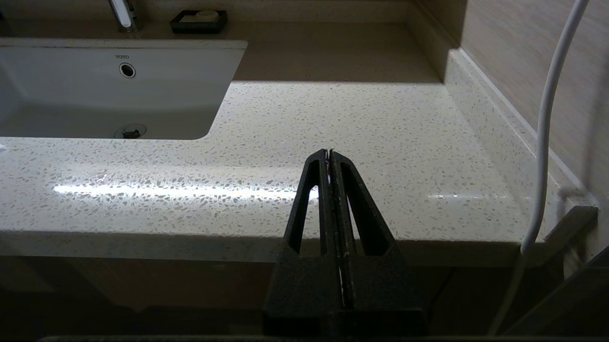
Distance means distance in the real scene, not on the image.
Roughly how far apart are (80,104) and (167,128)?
22.3cm

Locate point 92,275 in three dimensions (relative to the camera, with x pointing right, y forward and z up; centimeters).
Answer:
(-19.7, 27.9, -9.5)

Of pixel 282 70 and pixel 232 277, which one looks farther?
pixel 282 70

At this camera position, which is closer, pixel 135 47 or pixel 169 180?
pixel 169 180

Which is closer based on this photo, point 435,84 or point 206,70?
point 435,84

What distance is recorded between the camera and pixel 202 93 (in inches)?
22.26

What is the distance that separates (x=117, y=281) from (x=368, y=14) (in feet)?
1.923

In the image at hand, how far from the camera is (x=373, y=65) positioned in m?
0.456

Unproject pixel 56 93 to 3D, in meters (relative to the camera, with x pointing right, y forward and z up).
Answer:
(-0.482, 0.585, 0.152)

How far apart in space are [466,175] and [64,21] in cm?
80.6

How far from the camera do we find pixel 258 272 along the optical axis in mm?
262

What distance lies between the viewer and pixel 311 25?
0.589 m

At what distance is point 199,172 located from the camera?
0.970 ft

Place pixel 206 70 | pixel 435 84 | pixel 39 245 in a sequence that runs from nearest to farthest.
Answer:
1. pixel 39 245
2. pixel 435 84
3. pixel 206 70

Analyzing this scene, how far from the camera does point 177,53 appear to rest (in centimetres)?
54.7

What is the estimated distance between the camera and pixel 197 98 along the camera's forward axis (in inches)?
22.02

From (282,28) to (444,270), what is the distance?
50.7cm

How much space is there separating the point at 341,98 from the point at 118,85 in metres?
0.445

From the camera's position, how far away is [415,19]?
0.520 m

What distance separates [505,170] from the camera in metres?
0.279

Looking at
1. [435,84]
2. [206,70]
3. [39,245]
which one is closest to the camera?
[39,245]

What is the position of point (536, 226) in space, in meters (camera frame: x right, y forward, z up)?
(0.169, 0.222, -0.040)

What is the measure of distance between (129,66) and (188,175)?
39.7 cm
